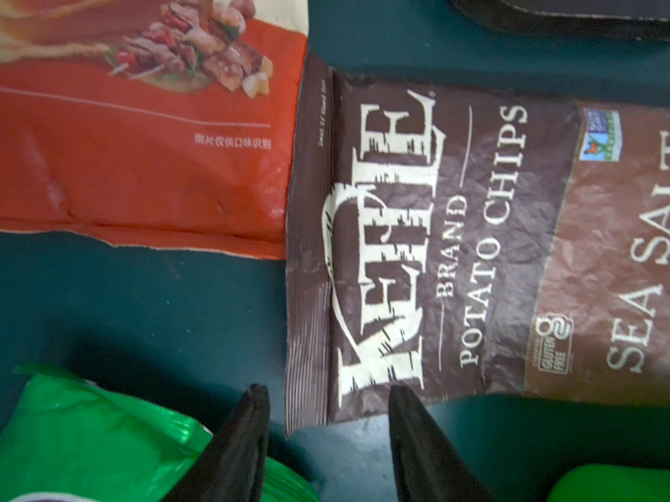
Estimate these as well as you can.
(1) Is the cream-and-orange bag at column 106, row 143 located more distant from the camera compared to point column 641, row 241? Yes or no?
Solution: no
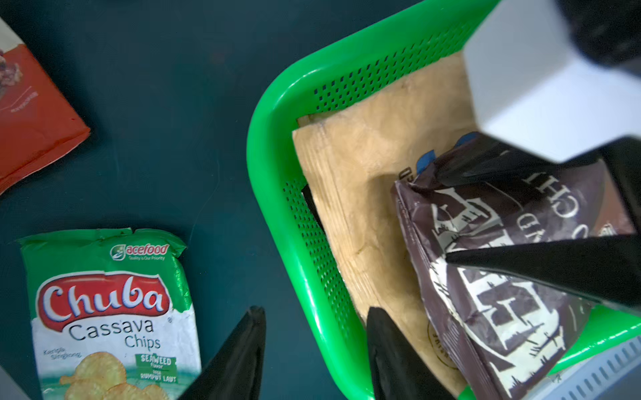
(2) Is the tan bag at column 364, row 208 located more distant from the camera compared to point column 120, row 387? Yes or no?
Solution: no
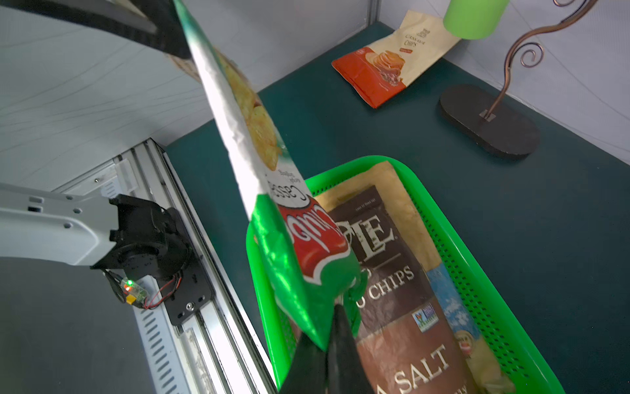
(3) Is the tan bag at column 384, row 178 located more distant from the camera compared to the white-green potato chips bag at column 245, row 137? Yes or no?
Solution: yes
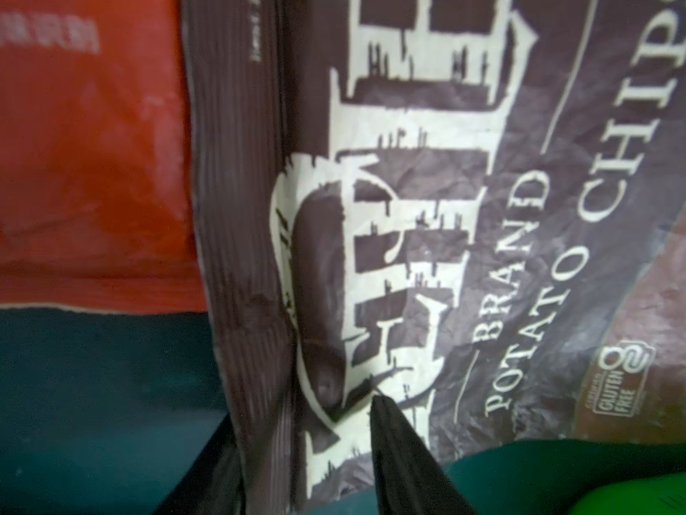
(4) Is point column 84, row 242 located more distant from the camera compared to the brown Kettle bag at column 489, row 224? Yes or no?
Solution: no
